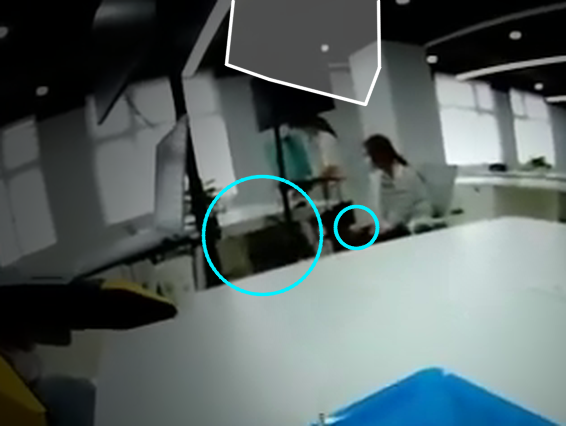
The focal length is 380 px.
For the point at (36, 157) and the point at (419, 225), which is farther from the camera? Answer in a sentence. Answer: Of the point at (36, 157) and the point at (419, 225), the more remote from the camera is the point at (36, 157).
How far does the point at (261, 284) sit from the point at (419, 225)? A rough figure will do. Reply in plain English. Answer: Straight-line distance, the point at (419, 225) to the point at (261, 284): 1609 millimeters.
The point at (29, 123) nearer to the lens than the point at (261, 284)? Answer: No
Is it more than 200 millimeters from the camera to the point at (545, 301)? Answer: Yes
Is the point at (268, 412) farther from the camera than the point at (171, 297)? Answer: No
